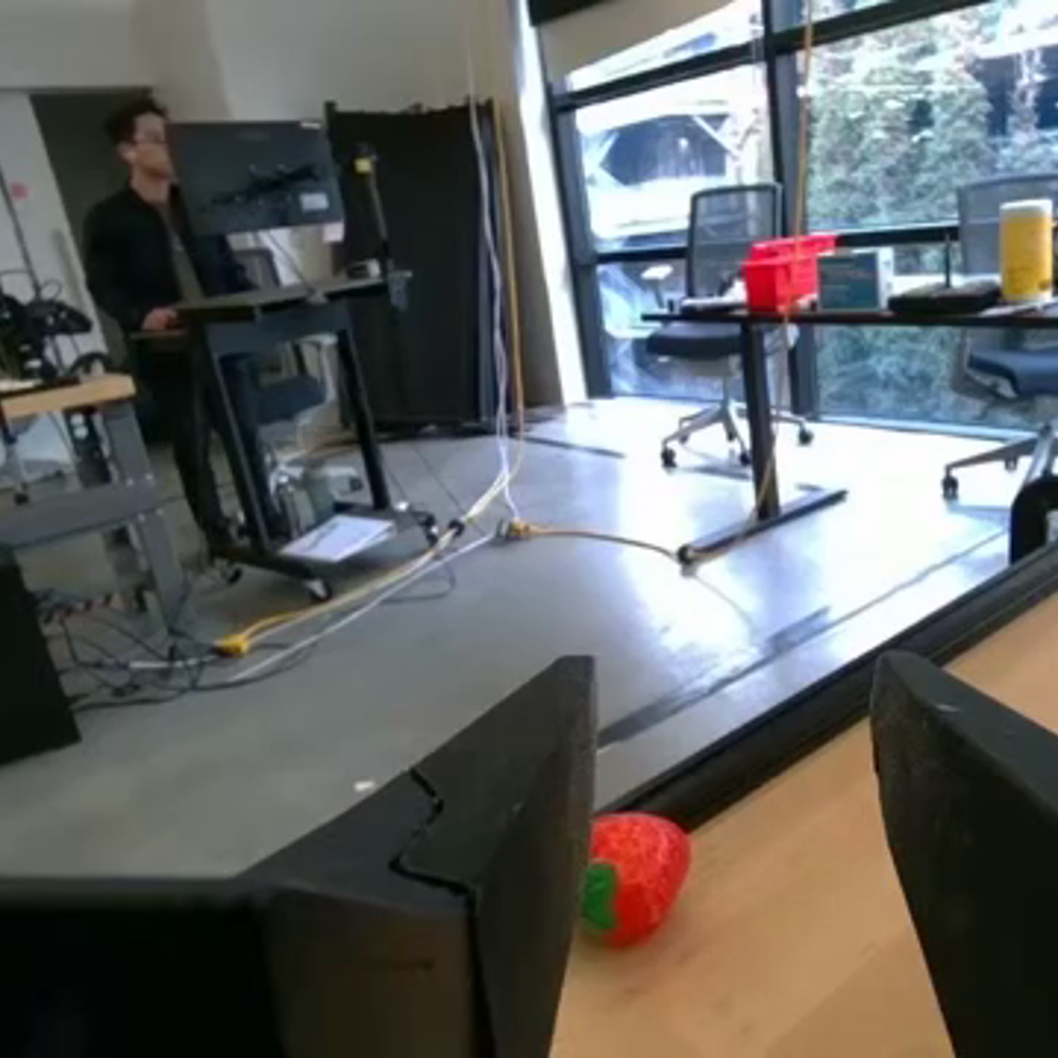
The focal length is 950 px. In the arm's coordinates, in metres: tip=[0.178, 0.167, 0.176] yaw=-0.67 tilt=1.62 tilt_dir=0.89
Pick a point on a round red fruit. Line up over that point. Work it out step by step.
Round red fruit: pixel (633, 877)
Where the gripper would land: below the picture
Offset right in the picture ≈ -0.033 m
Offset up in the picture ≈ 0.179 m
Picture right, in the arm's axes = (cos(yaw), sin(yaw)) = (cos(-0.67), sin(-0.67)) = (0.784, -0.621)
Picture up, in the arm's axes = (-sin(yaw), cos(yaw)) = (0.621, 0.784)
Move = offset right · picture right + offset up · picture up = -0.033 · (0.784, -0.621) + 0.179 · (0.621, 0.784) = (0.085, 0.161) m
Target = tip + move = (0.178, 0.167) + (0.085, 0.161) = (0.263, 0.328) m
Length of the move = √(0.085² + 0.161²) = 0.182 m
Already lined up (within 0.02 m)? 0.182 ≥ 0.02, so no
